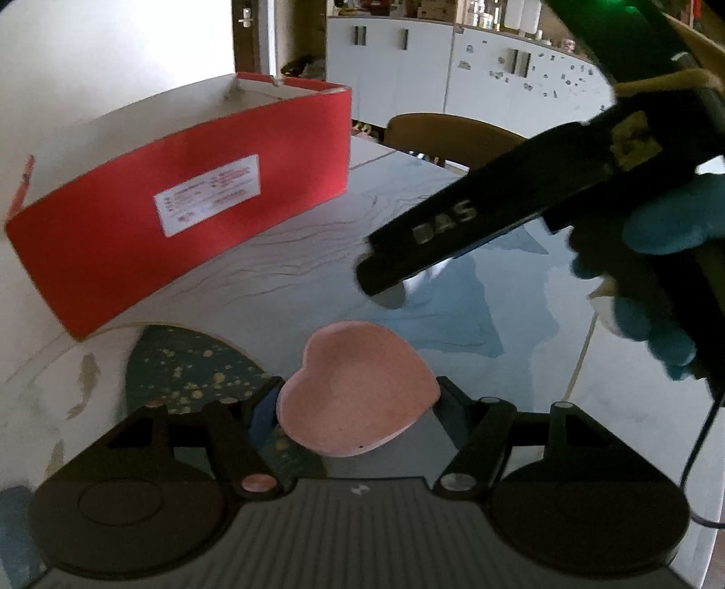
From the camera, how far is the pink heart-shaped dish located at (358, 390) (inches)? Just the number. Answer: 5.4
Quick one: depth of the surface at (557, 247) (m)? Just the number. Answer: 0.276
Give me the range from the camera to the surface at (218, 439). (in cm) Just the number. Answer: 7.4
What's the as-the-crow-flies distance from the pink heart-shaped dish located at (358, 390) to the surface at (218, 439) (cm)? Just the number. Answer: 7.2
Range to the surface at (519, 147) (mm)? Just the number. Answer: 79
